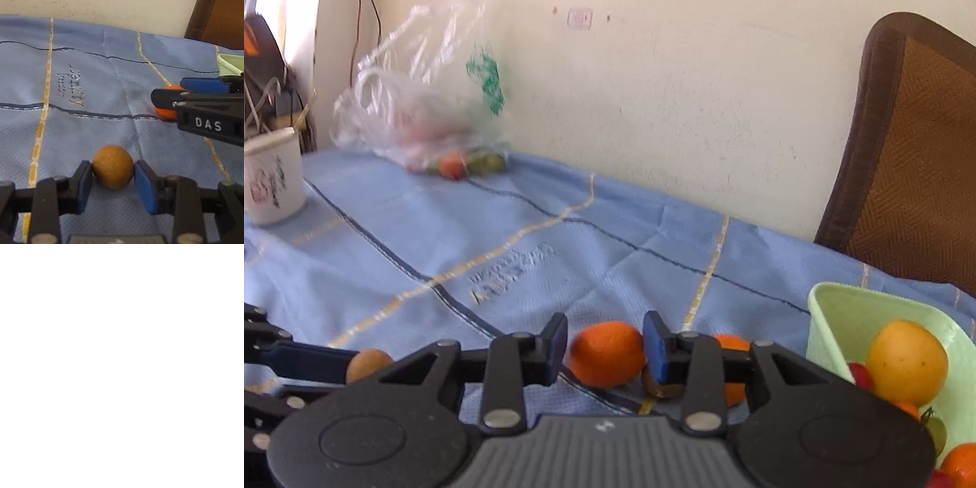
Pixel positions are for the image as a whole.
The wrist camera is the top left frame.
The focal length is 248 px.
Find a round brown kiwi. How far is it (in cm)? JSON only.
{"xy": [112, 166], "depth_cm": 14.7}
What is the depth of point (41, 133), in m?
0.192
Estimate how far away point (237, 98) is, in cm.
15.5
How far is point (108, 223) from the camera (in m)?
0.141
